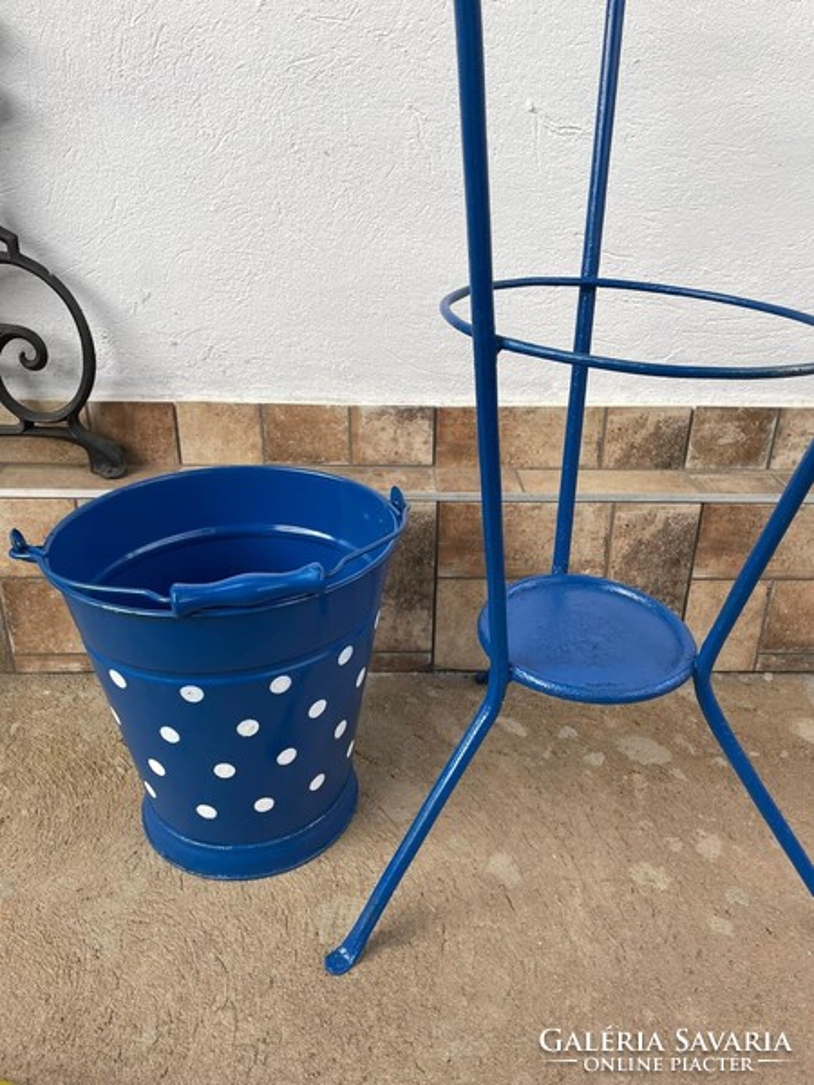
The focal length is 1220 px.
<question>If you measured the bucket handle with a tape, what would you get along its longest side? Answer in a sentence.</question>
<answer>The maximum extent of the bucket handle is roughly 28.1 cm.</answer>
